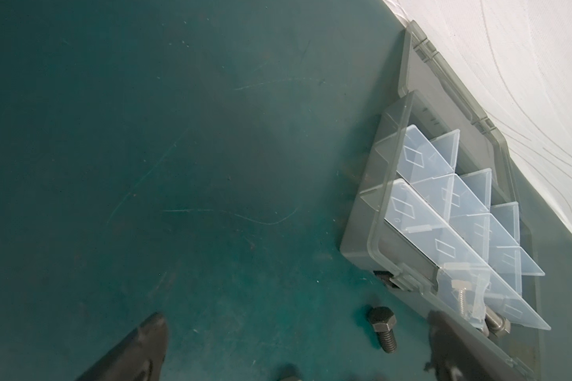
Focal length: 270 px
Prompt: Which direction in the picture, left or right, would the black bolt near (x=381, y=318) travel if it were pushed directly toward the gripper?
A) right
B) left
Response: B

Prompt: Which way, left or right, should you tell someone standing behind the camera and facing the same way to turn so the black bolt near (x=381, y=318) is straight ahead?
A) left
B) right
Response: B

